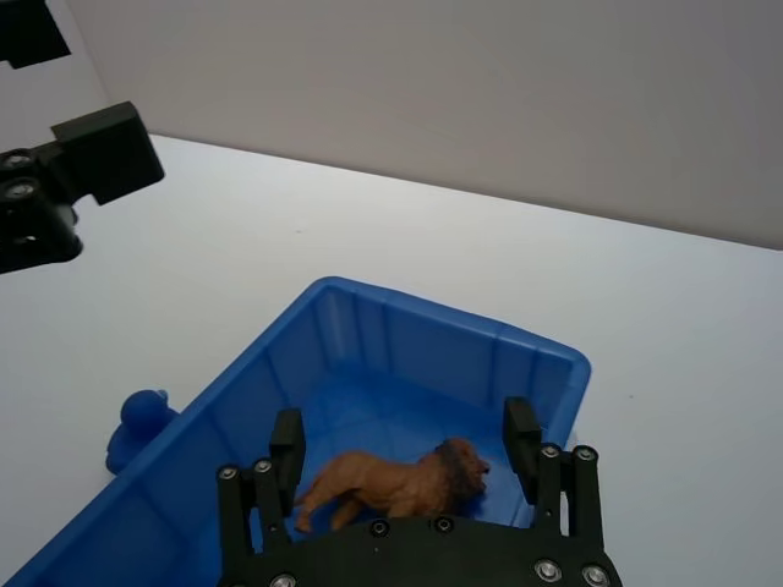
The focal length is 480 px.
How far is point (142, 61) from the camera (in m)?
0.646
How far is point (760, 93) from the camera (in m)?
0.363
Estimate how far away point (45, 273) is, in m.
0.476
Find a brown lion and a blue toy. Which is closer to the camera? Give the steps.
Brown lion: pixel (398, 483), depth ≈ 25.1 cm
Blue toy: pixel (138, 422), depth ≈ 28.8 cm
Comparison: 25.1 < 28.8
Closer: brown lion
